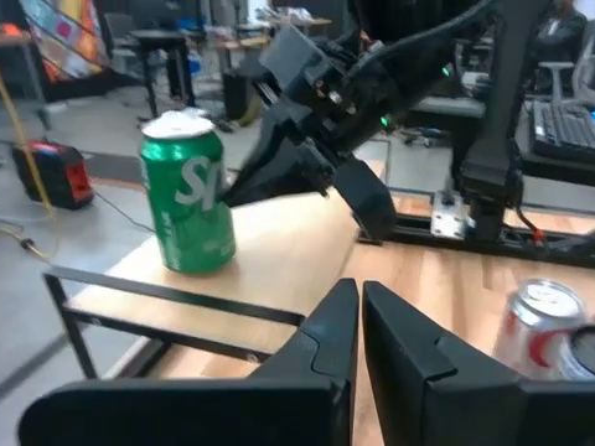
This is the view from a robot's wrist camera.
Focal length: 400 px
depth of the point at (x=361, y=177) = 26 cm
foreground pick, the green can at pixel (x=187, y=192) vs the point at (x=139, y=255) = the green can at pixel (x=187, y=192)
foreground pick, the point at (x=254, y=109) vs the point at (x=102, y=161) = the point at (x=102, y=161)
